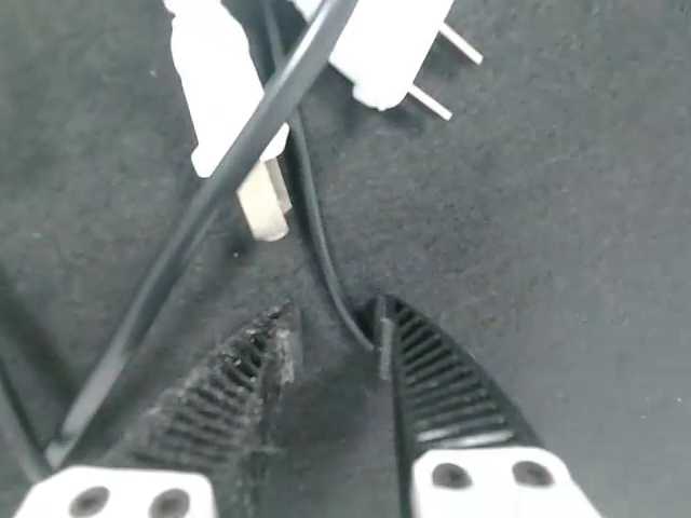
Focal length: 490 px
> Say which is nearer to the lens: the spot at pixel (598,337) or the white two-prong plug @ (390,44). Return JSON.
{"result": "white two-prong plug @ (390,44)"}
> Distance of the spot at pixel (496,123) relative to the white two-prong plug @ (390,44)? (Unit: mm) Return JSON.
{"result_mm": 35}
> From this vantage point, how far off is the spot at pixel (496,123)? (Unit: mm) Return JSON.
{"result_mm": 119}
